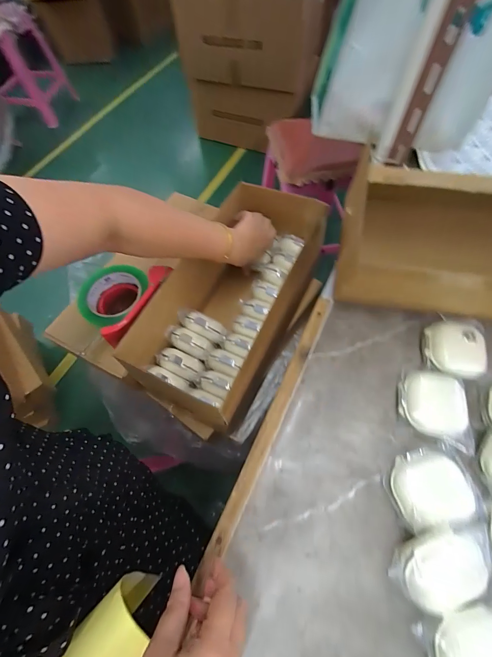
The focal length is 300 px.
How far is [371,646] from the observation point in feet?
0.943

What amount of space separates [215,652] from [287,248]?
0.541 metres

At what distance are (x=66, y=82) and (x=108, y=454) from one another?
8.147 ft

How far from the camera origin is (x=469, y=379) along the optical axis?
0.387m

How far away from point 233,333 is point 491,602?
1.377 feet

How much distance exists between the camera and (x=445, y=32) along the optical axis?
357 mm

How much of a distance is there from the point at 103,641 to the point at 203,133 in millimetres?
2276

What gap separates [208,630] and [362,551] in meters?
0.182

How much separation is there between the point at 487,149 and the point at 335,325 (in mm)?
480

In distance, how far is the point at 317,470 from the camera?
0.366 metres

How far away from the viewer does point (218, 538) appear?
315 mm

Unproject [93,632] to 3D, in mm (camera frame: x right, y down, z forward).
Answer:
(-131, 260, 260)

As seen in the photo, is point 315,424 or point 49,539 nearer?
point 49,539

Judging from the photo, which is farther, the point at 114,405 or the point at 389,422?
the point at 114,405

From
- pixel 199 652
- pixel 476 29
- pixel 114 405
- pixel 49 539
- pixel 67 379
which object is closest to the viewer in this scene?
pixel 199 652

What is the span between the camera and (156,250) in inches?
16.00

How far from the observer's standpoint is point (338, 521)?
1.109ft

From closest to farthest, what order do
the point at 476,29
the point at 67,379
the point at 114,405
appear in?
the point at 476,29 < the point at 114,405 < the point at 67,379

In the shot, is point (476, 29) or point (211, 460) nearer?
point (476, 29)

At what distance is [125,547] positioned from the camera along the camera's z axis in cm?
38.7

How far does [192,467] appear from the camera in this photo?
0.870 m

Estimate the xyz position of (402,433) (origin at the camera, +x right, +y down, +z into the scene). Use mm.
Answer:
(191, 128, 370)

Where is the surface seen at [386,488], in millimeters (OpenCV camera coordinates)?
(157, 178, 338)
